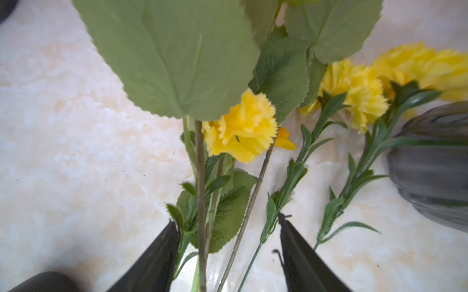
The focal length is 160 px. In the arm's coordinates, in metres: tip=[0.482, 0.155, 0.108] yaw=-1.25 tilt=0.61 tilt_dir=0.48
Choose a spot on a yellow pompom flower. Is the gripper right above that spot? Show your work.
Yellow pompom flower: pixel (350, 78)
Going straight down, the gripper lands at: (237, 203)
Offset right in the picture ≈ 0.095 m
Offset up in the picture ≈ 0.103 m
Picture right, in the arm's axes = (cos(yaw), sin(yaw)) = (cos(-1.25), sin(-1.25)) = (0.315, -0.949)
Picture up, in the arm's axes = (-sin(yaw), cos(yaw)) = (0.949, 0.315)
Move = offset right × picture right + offset up × picture up = 0.095 × (0.315, -0.949) + 0.103 × (0.949, 0.315) = (0.128, -0.058) m
Target = tip + move = (0.482, 0.155) + (0.128, -0.058) = (0.610, 0.097) m
Length of the move = √(0.128² + (-0.058)²) = 0.141 m
Lined up (within 0.02 m)? 0.141 ≥ 0.02, so no
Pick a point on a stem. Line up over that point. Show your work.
Stem: pixel (234, 253)
Going straight down, the gripper lands at: (237, 203)
Offset right in the picture ≈ -0.005 m
Offset up in the picture ≈ -0.055 m
Picture right, in the arm's axes = (cos(yaw), sin(yaw)) = (cos(-1.25), sin(-1.25)) = (0.315, -0.949)
Picture up, in the arm's axes = (-sin(yaw), cos(yaw)) = (0.949, 0.315)
Move = offset right × picture right + offset up × picture up = -0.005 × (0.315, -0.949) + (-0.055) × (0.949, 0.315) = (-0.054, -0.013) m
Target = tip + move = (0.482, 0.155) + (-0.054, -0.013) = (0.428, 0.142) m
Length of the move = √((-0.054)² + (-0.013)²) = 0.056 m
Lined up before moving (within 0.02 m)? 0.056 ≥ 0.02, so no
